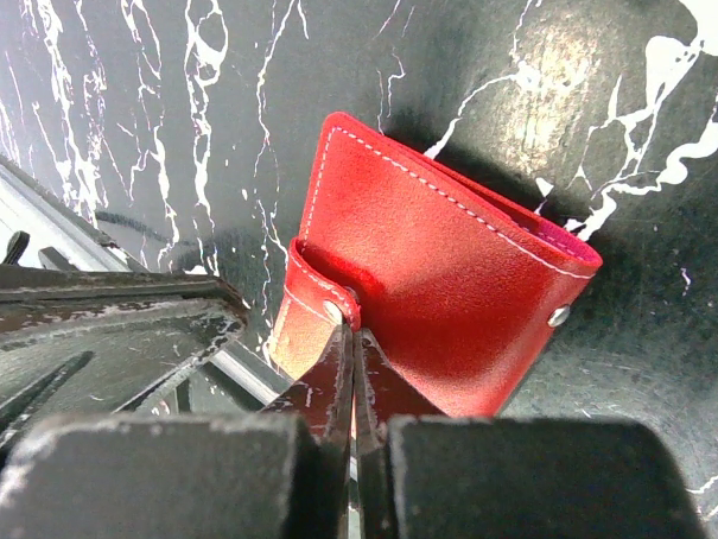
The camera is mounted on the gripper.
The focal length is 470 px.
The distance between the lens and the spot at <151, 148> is 9.0 inches.
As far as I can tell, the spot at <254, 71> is 6.5 inches from the camera.
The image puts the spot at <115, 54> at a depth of 8.7 inches.
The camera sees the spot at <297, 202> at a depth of 6.8 inches.
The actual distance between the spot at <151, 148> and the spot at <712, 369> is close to 9.2 inches.
